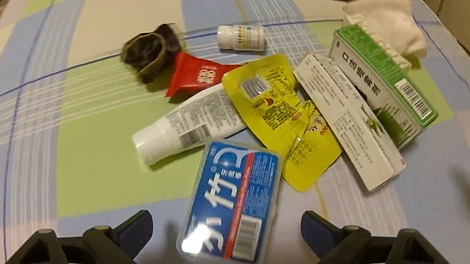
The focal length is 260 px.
Q1. Measure the width of the blue floss case located at <234, 202> from the image.
A1. 51 mm

Q2. Tell me: the white pill bottle located at <241, 37> or the white carton located at <346, 124>, which is nearer the camera?
A2. The white carton

Q3. I'd like the real length of the blue floss case located at <234, 202>, please.
A3. 74 mm

Q4. Measure how far the white pill bottle located at <241, 37> and the yellow pouch located at <279, 110> are from each other.
A4. 94 mm

Q5. Tell me which of the green box located at <385, 82> and the red packet located at <198, 75> is more distant from the lens.
A5. The red packet

